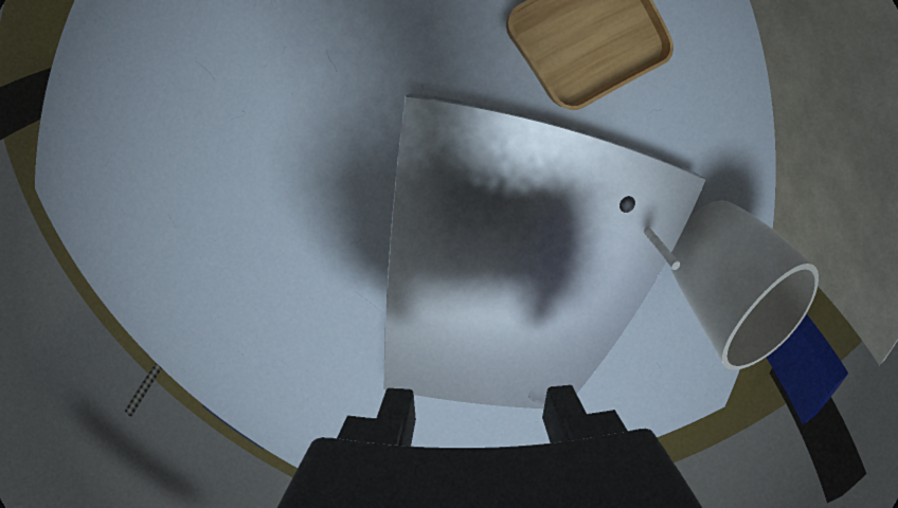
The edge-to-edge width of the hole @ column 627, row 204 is 9 millimeters.
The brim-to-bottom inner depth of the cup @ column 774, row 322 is 71 millimeters.
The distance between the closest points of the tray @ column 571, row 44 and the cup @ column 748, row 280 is 90 millimeters.
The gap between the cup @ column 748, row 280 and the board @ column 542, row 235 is 9 millimeters.
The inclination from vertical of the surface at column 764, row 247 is 1 degree.
